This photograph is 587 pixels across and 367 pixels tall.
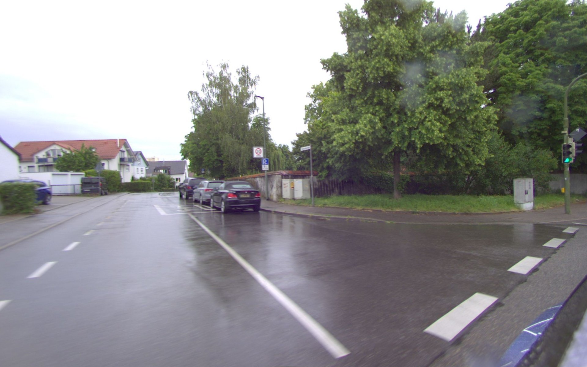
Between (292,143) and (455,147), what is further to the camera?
(292,143)

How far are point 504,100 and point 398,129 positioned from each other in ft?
49.8

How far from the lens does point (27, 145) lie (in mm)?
59051

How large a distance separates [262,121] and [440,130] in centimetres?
3217

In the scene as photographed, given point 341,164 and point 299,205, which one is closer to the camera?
point 299,205

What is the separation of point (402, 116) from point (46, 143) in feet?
232

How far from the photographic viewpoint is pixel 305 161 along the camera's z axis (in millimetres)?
17822

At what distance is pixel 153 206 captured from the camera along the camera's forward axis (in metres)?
17.0

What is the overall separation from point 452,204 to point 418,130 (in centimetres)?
347

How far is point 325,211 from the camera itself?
41.9ft

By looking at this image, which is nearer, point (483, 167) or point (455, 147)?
point (455, 147)

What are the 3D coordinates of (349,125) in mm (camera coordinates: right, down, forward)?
(2501, -2177, 12579)

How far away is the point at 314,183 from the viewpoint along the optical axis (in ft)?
59.2

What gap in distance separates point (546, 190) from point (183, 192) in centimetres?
2876

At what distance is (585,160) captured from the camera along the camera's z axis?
28.9 metres

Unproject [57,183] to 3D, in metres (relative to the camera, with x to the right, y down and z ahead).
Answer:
(-22.91, 0.33, 29.93)

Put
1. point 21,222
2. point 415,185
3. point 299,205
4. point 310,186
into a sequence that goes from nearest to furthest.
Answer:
point 21,222, point 299,205, point 310,186, point 415,185

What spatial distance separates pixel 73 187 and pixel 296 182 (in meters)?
28.8

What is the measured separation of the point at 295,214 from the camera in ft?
42.1

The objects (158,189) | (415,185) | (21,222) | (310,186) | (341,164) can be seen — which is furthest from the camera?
(158,189)

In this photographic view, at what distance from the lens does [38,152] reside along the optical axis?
55.1m

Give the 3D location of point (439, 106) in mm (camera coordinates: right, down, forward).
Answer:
(5704, -2695, 11529)

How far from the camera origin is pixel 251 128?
3977 centimetres
